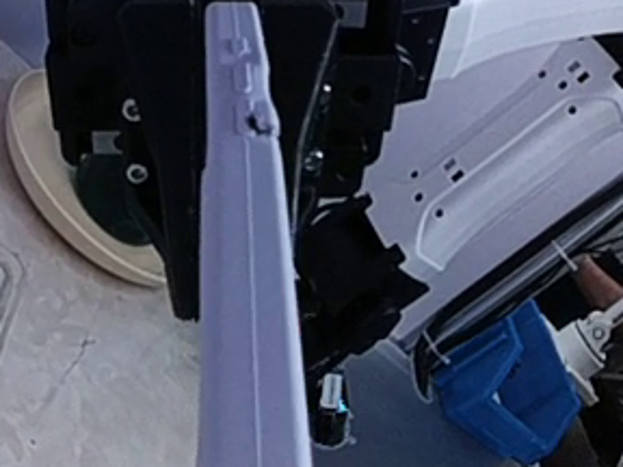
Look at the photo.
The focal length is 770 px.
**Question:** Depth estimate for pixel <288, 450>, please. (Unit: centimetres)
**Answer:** ~8.0 centimetres

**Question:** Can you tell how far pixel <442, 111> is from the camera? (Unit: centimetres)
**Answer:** ~70.9 centimetres

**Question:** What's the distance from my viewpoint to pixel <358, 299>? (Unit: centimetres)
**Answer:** ~52.5 centimetres

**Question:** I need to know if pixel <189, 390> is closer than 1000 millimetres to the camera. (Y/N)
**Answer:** Y

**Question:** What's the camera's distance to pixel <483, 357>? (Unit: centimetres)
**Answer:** ~82.7 centimetres

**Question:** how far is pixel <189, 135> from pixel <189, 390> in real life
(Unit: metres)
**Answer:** ~0.355 metres

